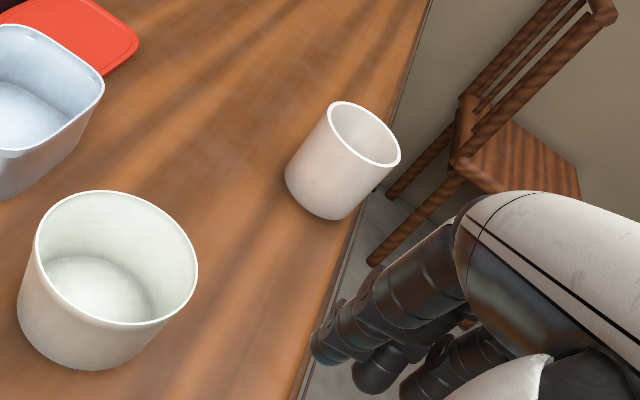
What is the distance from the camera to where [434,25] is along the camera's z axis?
1842 mm

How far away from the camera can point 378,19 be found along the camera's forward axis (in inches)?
41.69

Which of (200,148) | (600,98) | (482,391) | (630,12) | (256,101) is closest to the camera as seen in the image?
(482,391)

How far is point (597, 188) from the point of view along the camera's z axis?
6.577ft

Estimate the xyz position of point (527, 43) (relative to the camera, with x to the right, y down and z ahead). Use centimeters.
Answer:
(58.1, -43.8, 169.8)

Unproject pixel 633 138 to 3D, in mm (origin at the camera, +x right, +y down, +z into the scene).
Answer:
(974, -191, 1884)

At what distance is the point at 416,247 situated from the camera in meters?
0.198

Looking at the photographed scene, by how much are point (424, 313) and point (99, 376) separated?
25.9 cm

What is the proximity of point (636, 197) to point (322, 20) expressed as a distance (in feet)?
4.948

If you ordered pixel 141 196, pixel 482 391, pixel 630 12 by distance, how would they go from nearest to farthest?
pixel 482 391 → pixel 141 196 → pixel 630 12

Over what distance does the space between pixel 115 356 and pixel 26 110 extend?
23.0cm

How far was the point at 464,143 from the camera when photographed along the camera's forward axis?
1571 mm

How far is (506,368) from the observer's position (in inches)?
4.17

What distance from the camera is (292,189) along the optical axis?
0.599 m

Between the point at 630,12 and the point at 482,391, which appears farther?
the point at 630,12

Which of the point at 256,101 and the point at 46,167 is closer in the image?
the point at 46,167

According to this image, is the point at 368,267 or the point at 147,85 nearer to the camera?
the point at 147,85

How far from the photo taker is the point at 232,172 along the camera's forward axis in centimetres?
57.8

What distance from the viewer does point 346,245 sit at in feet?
2.350

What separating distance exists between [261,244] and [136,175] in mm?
122

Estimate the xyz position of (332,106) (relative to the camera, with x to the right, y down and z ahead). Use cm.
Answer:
(1.2, -8.9, 57.9)

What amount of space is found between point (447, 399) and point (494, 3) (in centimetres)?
182.9

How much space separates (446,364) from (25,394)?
9.64 inches
